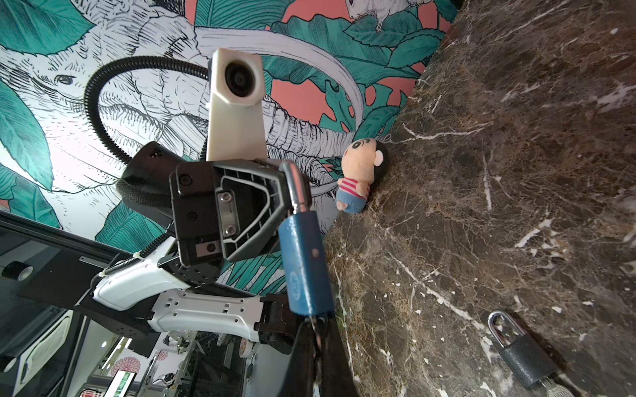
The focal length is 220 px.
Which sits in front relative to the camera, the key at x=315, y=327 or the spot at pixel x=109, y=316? key at x=315, y=327
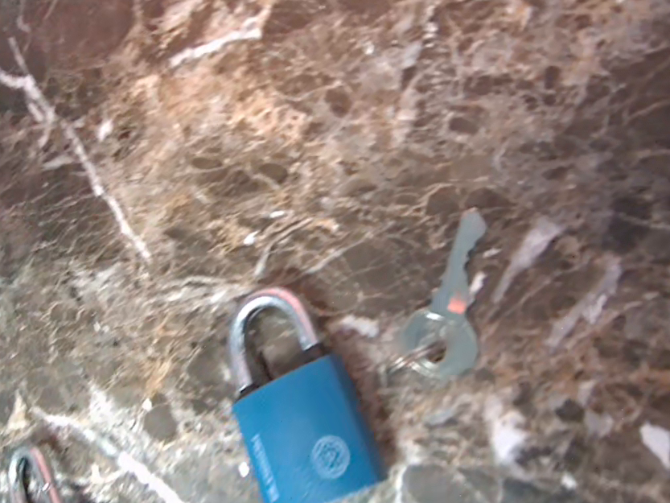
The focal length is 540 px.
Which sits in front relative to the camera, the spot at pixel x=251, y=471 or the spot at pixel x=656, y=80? spot at pixel x=656, y=80
